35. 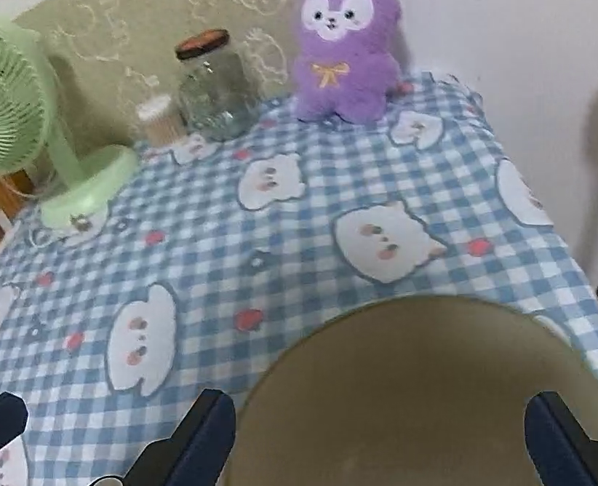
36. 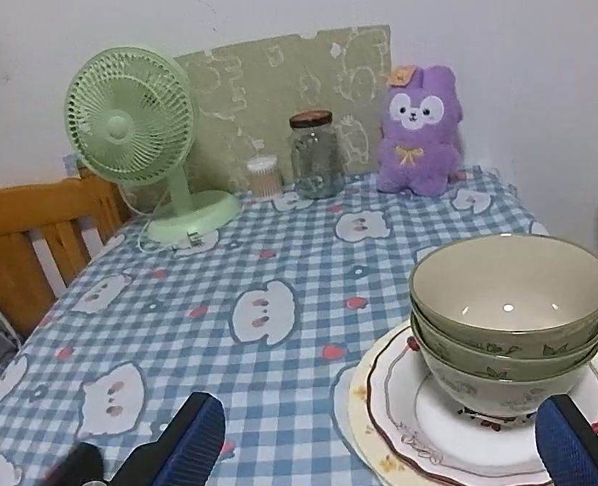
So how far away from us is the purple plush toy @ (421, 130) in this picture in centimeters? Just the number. 67.2
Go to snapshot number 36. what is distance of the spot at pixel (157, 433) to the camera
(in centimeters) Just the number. 35.4
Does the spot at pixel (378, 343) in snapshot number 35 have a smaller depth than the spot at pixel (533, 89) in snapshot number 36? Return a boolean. true
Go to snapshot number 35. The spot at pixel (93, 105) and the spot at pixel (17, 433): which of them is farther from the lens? spot at pixel (93, 105)
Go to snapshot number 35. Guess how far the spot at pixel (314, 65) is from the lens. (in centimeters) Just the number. 51.5
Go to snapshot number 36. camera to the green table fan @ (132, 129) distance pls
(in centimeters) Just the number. 59.0
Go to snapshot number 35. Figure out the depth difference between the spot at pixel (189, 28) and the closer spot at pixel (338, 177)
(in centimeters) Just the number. 11.1
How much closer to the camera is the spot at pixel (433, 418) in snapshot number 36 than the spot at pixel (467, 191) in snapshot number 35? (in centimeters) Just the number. 10.9
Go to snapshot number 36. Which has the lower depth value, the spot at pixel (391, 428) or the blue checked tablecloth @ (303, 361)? spot at pixel (391, 428)
